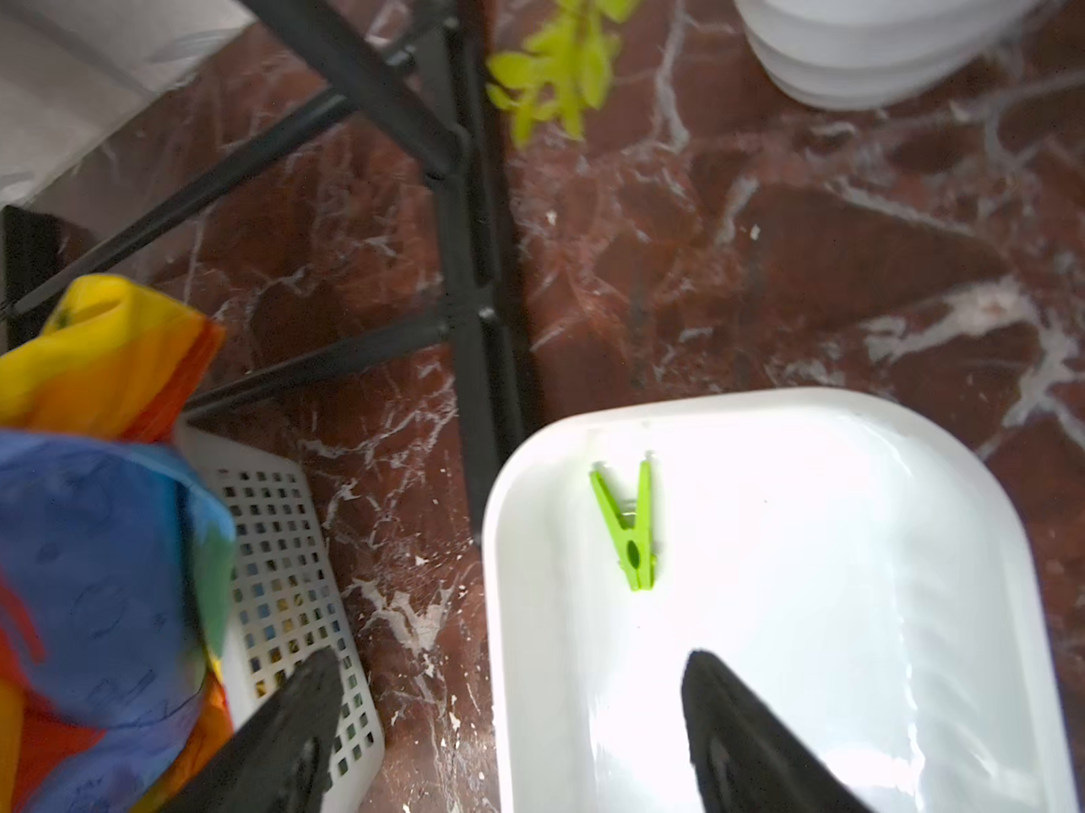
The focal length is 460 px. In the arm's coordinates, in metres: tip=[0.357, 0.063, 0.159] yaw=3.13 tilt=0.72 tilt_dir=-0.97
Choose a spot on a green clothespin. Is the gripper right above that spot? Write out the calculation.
Green clothespin: pixel (633, 537)
Spot straight below the gripper: (636, 555)
Error right in the image ≈ -0.001 m
Error up in the image ≈ 0.007 m
Image right, in the arm's axes = (cos(yaw), sin(yaw)) = (cos(3.13), sin(3.13)) = (-1.000, 0.012)
Image up, in the arm's axes = (-sin(yaw), cos(yaw)) = (-0.012, -1.000)
Move = error right × image right + error up × image up = -0.001 × (-1.000, 0.012) + 0.007 × (-0.012, -1.000) = (0.001, -0.007) m
New position = tip + move = (0.357, 0.063) + (0.001, -0.007) = (0.358, 0.056) m
Length of the move = √(0.001² + (-0.007)²) = 0.007 m
Lined up (within 0.02 m)? 0.007 < 0.02, so yes
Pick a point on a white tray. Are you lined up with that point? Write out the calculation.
White tray: pixel (845, 566)
Spot straight below the gripper: (636, 555)
Error right in the image ≈ 0.082 m
Error up in the image ≈ 0.002 m
Image right, in the arm's axes = (cos(yaw), sin(yaw)) = (cos(3.13), sin(3.13)) = (-1.000, 0.012)
Image up, in the arm's axes = (-sin(yaw), cos(yaw)) = (-0.012, -1.000)
Move = error right × image right + error up × image up = 0.082 × (-1.000, 0.012) + 0.002 × (-0.012, -1.000) = (-0.082, -0.001) m
New position = tip + move = (0.357, 0.063) + (-0.082, -0.001) = (0.275, 0.062) m
Length of the move = √((-0.082)² + (-0.001)²) = 0.082 m
Lined up (within 0.02 m)? 0.082 ≥ 0.02, so no
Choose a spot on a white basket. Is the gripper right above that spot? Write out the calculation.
White basket: pixel (285, 619)
Spot straight below the gripper: (636, 555)
Error right in the image ≈ -0.177 m
Error up in the image ≈ -0.040 m
Image right, in the arm's axes = (cos(yaw), sin(yaw)) = (cos(3.13), sin(3.13)) = (-1.000, 0.012)
Image up, in the arm's axes = (-sin(yaw), cos(yaw)) = (-0.012, -1.000)
Move = error right × image right + error up × image up = -0.177 × (-1.000, 0.012) + (-0.040) × (-0.012, -1.000) = (0.177, 0.038) m
New position = tip + move = (0.357, 0.063) + (0.177, 0.038) = (0.534, 0.101) m
Length of the move = √(0.177² + 0.038²) = 0.181 m
Lined up (within 0.02 m)? 0.181 ≥ 0.02, so no
